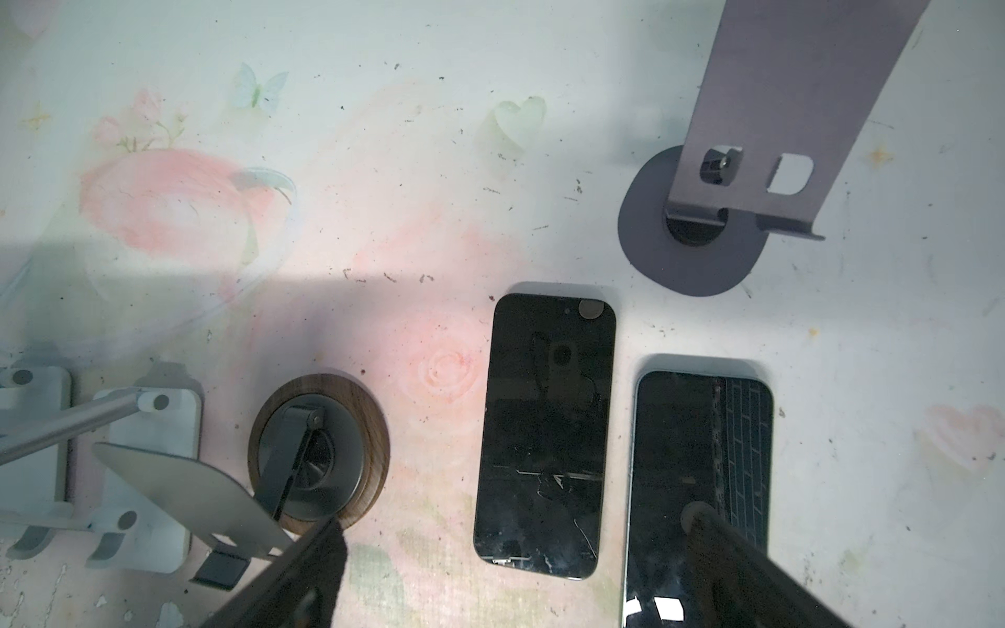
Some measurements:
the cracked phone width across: 7.2 cm
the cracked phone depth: 20.8 cm
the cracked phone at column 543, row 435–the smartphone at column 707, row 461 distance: 9.1 cm
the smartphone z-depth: 19.5 cm
